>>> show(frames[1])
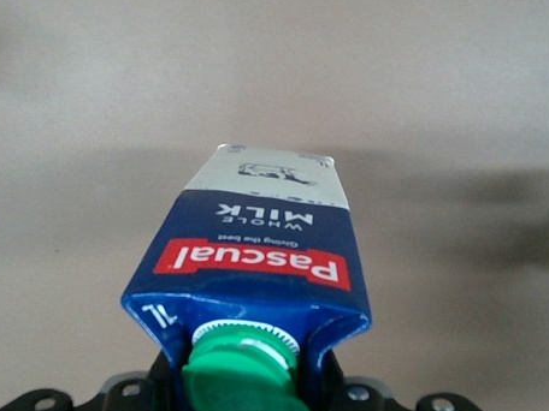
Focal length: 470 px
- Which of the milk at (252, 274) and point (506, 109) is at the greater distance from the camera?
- point (506, 109)
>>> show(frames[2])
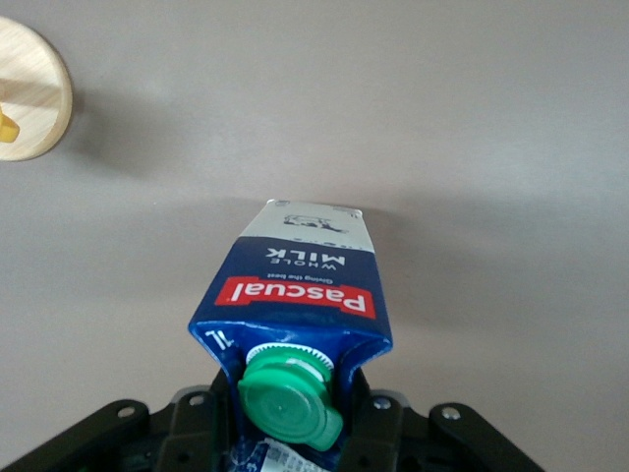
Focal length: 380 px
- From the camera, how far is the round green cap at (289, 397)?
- approx. 0.118 meters
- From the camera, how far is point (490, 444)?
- approx. 0.097 meters
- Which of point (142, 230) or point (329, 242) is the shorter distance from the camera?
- point (329, 242)
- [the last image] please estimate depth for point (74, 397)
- approx. 0.429 meters
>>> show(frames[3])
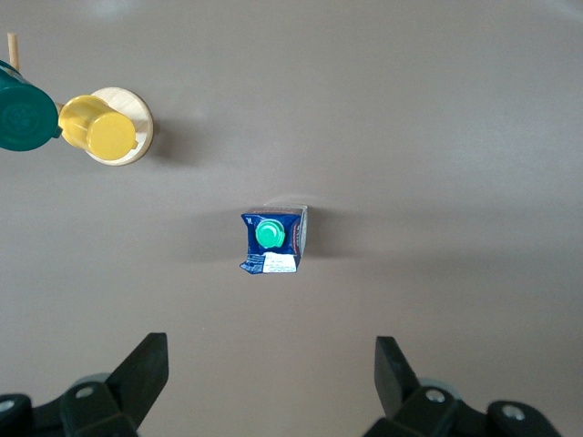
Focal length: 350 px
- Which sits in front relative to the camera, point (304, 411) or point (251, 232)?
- point (251, 232)
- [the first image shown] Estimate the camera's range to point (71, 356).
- approx. 0.539 meters
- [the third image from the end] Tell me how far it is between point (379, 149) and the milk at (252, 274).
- approx. 0.385 meters
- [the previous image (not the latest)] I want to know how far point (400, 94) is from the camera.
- approx. 0.370 meters
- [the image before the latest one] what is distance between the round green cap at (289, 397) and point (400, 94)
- approx. 0.328 meters
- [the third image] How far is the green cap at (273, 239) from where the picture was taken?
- approx. 0.409 meters
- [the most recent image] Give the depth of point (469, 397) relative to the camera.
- approx. 0.625 meters
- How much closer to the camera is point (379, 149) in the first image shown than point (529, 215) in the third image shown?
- 0.093 meters
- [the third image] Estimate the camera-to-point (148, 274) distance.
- approx. 0.640 meters
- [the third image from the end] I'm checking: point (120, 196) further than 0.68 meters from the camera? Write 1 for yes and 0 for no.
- 0
